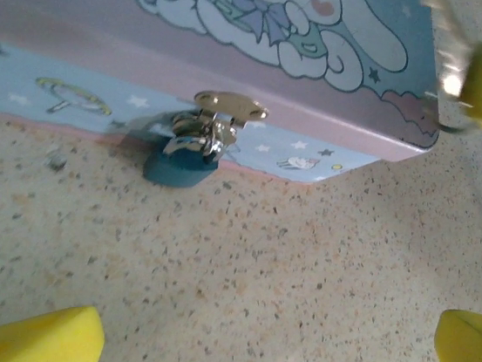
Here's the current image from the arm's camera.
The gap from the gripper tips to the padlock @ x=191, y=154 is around 6.8 cm.
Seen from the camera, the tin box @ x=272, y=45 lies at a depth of 9.7 cm.
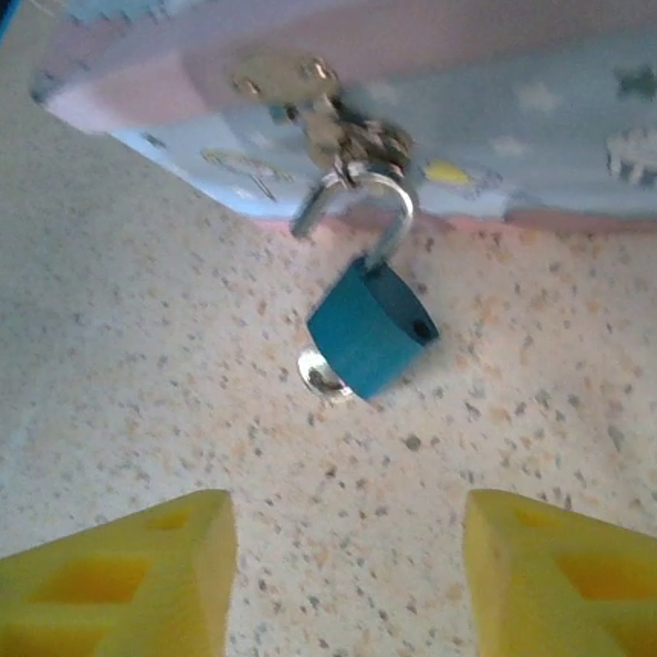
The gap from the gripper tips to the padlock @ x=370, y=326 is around 4.4 cm.
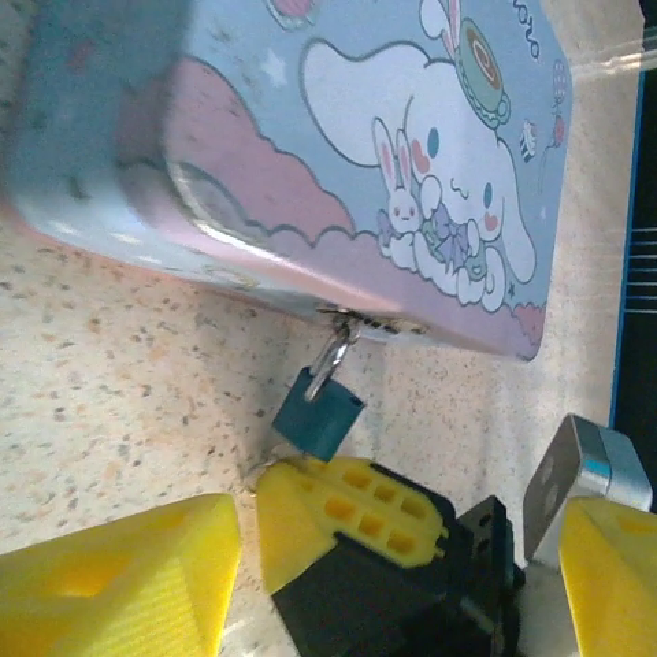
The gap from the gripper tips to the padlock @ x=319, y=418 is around 8.7 cm.
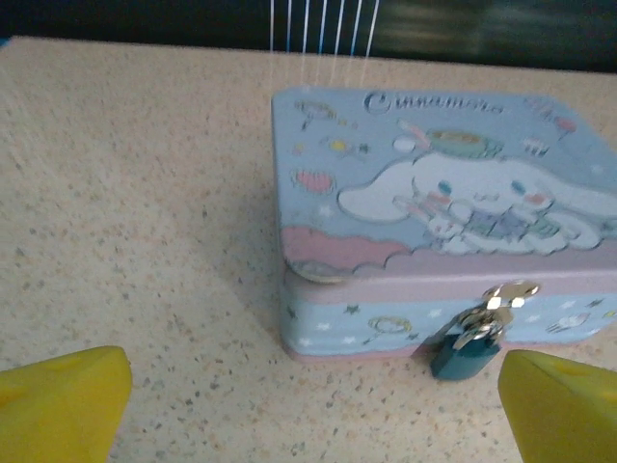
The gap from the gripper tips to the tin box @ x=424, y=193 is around 9.5 cm.
